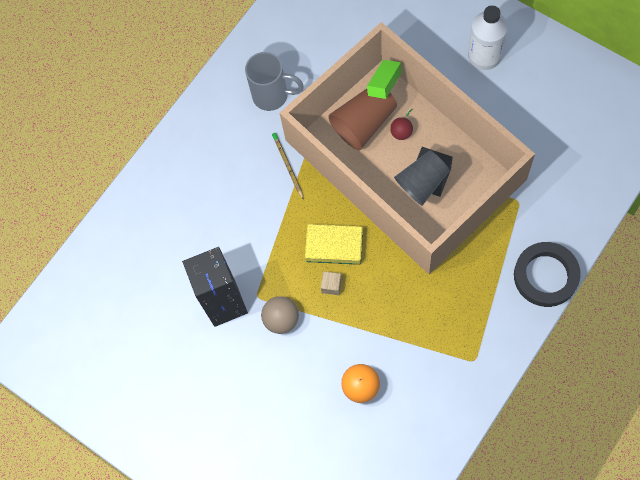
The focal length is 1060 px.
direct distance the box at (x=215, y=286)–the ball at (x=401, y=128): 1.6 feet
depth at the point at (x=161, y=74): 9.1 feet
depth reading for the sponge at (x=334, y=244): 6.3 feet
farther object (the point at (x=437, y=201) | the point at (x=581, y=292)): the point at (x=581, y=292)
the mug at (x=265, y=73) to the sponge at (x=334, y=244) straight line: 1.2 feet
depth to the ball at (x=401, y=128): 6.4 feet
